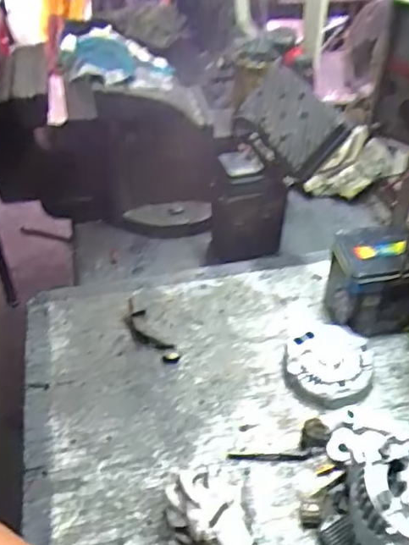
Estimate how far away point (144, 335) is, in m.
0.788
